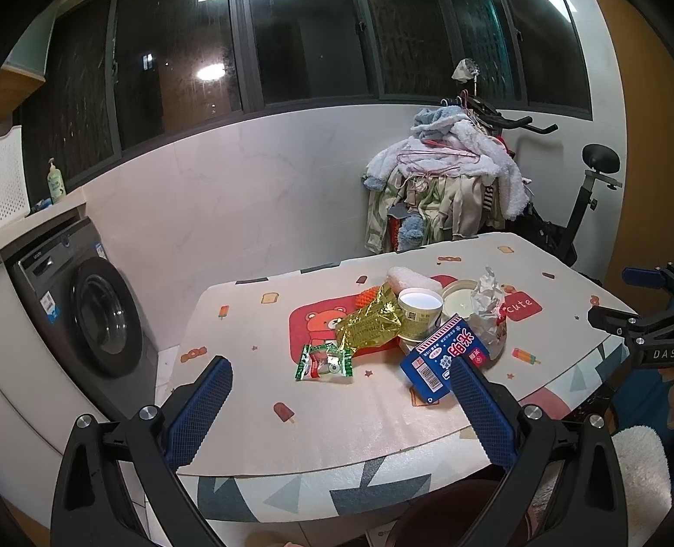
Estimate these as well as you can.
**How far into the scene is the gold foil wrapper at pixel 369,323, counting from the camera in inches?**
16 inches

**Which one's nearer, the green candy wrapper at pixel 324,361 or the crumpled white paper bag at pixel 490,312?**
the crumpled white paper bag

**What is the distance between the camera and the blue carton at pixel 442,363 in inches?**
13 inches

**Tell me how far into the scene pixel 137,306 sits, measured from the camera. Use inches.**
43 inches

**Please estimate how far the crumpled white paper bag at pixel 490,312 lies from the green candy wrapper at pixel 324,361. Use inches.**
10 inches

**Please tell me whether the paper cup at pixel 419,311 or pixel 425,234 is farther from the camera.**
pixel 425,234

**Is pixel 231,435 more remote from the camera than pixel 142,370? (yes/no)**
no

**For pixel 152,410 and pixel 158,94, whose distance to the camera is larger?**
pixel 158,94

